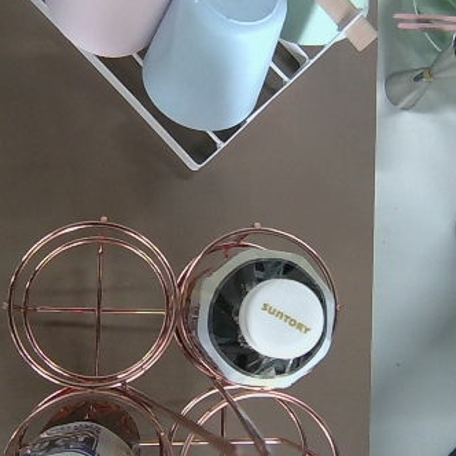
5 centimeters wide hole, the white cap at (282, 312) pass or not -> Yes
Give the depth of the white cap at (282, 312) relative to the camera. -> 28.9 centimeters
